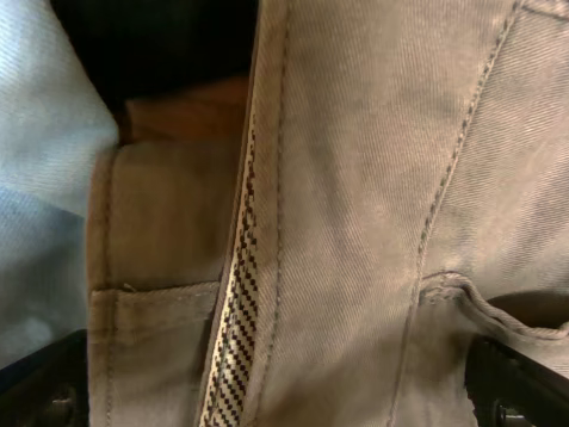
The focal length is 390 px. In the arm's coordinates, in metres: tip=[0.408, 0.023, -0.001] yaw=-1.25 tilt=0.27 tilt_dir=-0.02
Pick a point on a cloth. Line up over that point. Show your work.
Cloth: at (8, 124)
Going straight down, the gripper lands at: (283, 352)
Offset right in the picture ≈ -0.048 m
Offset up in the picture ≈ 0.054 m
Picture right, in the arm's axes = (cos(yaw), sin(yaw)) = (cos(-1.25), sin(-1.25)) = (0.315, -0.949)
Picture up, in the arm's axes = (-sin(yaw), cos(yaw)) = (0.949, 0.315)
Move = offset right · picture right + offset up · picture up = -0.048 · (0.315, -0.949) + 0.054 · (0.949, 0.315) = (0.036, 0.063) m
New position = tip + move = (0.408, 0.023) + (0.036, 0.063) = (0.444, 0.086) m
Distance to move = √(0.036² + 0.063²) = 0.073 m
Lined up before the move (within 0.02 m)? 0.073 ≥ 0.02, so no
